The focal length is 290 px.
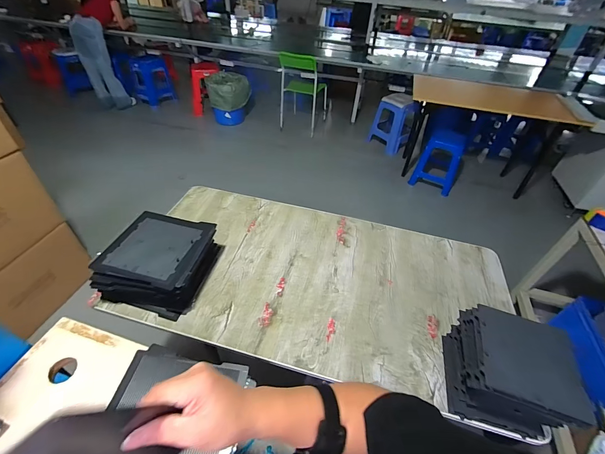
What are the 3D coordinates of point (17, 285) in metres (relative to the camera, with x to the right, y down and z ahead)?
(-1.120, 0.228, 1.145)

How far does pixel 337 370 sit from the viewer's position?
687mm

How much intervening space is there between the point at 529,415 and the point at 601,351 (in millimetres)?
1119

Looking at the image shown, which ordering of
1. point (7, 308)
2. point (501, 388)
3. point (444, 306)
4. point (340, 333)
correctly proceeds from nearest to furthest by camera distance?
1. point (501, 388)
2. point (340, 333)
3. point (444, 306)
4. point (7, 308)

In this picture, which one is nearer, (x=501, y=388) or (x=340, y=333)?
(x=501, y=388)

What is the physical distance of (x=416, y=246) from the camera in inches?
39.48

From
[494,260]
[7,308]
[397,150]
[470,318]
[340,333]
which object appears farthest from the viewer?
[397,150]

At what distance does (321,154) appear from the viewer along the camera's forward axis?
287.1 centimetres

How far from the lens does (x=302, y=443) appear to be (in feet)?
1.017

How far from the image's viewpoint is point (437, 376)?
693 millimetres

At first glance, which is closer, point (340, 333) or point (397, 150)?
point (340, 333)

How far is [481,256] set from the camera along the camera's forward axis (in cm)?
97.8

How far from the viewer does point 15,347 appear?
23.66 inches

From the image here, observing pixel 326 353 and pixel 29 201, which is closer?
pixel 326 353

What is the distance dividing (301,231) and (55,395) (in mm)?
718

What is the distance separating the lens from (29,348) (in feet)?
2.039

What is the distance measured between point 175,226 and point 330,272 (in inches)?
18.49

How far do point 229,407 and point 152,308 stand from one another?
0.584m

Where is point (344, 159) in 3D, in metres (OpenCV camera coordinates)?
(0.405, -0.647, 2.786)

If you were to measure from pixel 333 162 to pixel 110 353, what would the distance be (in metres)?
2.500

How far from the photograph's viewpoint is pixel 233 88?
8.329 feet

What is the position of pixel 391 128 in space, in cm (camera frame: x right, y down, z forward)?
(79.4, -88.3, 259.5)

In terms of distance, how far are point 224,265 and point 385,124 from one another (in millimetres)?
2329
